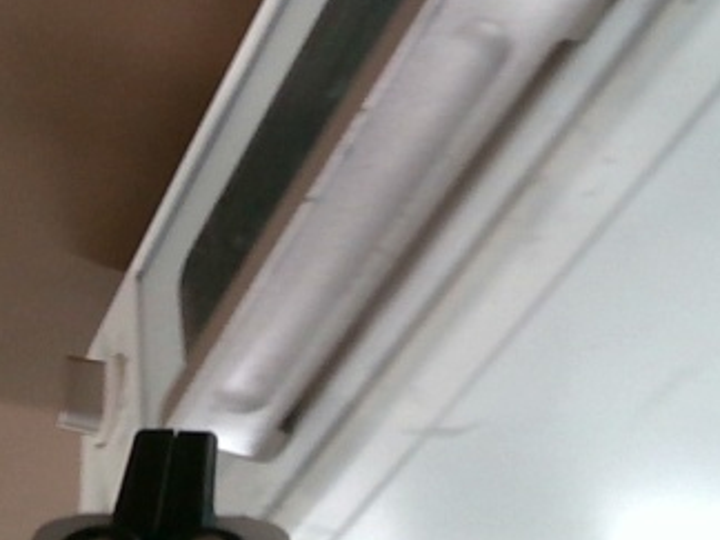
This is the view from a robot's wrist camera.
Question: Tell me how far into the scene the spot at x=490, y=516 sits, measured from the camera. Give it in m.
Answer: 0.21

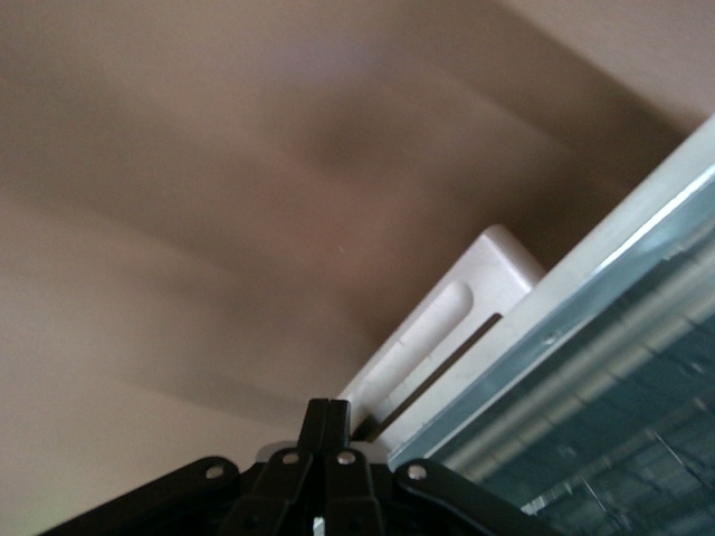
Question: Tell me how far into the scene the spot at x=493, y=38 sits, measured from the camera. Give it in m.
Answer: 0.18

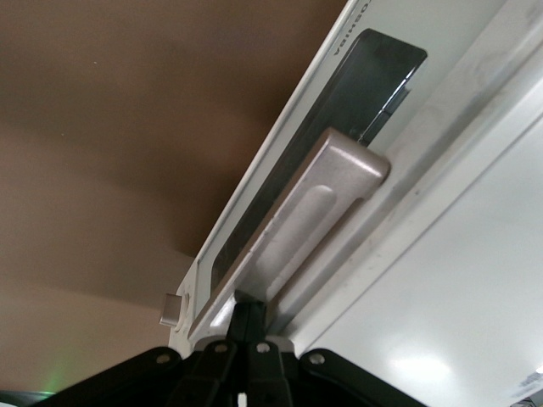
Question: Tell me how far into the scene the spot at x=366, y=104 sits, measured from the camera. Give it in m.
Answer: 0.18

